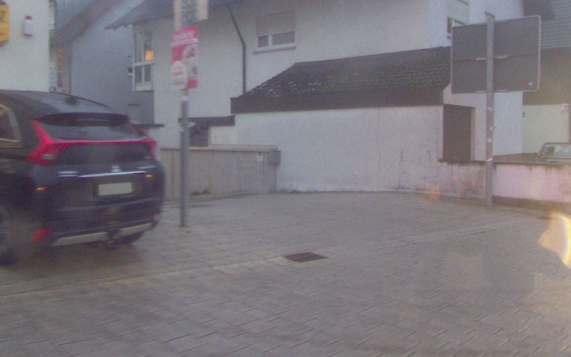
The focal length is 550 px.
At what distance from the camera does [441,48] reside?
16.5 metres

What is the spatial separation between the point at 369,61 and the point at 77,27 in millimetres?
17076

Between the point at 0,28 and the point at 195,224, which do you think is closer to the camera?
the point at 195,224

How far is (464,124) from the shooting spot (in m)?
15.6

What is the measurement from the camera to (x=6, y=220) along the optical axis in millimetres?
4986

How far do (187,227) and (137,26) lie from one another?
19892mm

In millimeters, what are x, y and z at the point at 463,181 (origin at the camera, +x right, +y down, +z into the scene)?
(4075, 30, 13612)

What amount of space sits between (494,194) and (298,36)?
9.50m

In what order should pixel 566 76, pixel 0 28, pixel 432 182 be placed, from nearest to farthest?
pixel 0 28 < pixel 432 182 < pixel 566 76

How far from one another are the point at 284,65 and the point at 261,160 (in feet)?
17.2

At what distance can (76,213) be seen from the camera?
503 cm

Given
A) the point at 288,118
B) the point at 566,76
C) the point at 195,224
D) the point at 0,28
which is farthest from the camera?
the point at 566,76

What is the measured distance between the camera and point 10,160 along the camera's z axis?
484cm

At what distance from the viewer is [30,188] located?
4.65m

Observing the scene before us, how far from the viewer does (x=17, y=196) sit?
4.68 m

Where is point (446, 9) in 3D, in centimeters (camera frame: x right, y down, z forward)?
(494, -509, 1779)

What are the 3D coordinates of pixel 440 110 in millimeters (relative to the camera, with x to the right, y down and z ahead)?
(3657, -1597, 13793)

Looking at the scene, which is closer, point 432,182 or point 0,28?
point 0,28

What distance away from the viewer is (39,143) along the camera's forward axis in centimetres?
479

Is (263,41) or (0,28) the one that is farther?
(263,41)

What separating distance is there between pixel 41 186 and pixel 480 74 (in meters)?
10.7

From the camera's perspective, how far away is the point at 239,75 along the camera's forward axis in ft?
70.4

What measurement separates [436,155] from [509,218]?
3.31 m
